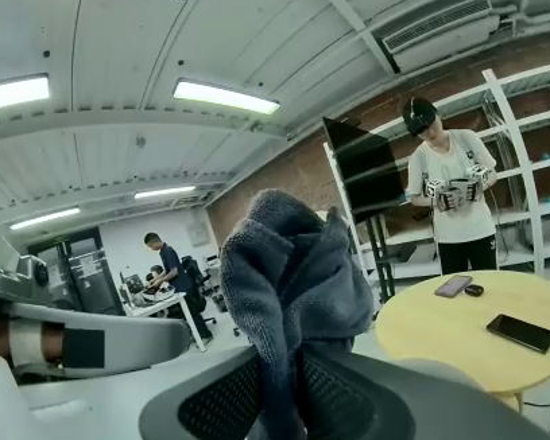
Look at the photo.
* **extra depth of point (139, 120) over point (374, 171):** 0.42 m
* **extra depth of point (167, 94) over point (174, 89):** 0.43 m
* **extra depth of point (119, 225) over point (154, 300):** 2.36 m
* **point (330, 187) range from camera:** 3.18 m
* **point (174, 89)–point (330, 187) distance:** 2.47 m
